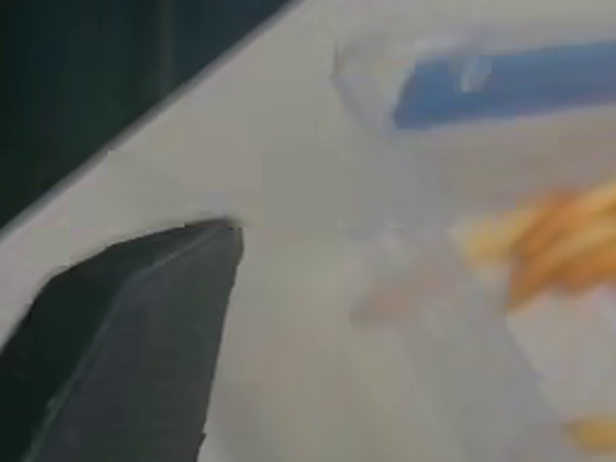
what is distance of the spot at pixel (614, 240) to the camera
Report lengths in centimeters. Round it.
I'd say 26 centimeters.
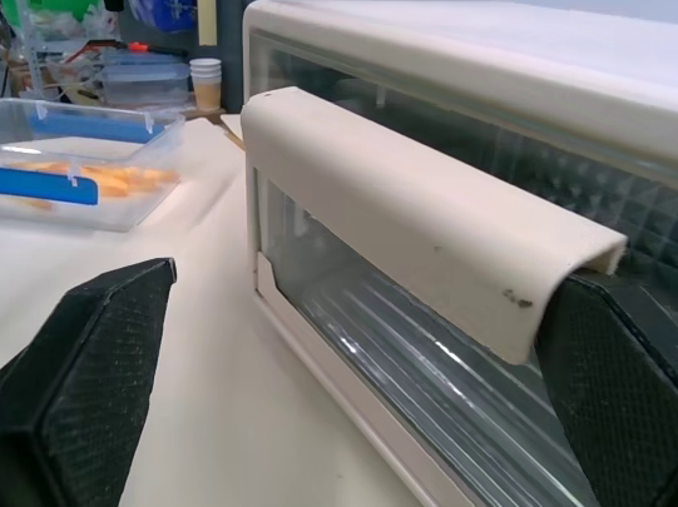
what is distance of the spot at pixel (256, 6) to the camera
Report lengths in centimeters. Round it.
I'd say 22 centimeters.
